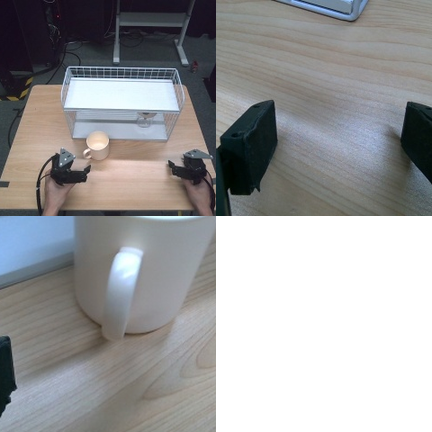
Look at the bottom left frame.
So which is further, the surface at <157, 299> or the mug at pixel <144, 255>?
The surface at <157, 299>

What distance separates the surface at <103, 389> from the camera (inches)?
~6.0 inches

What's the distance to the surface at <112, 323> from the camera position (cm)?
~12.3 centimetres

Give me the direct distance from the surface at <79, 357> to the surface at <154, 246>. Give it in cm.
~8.7 centimetres

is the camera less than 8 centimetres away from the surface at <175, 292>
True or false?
False

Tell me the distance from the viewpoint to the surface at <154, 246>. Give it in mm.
~118 millimetres

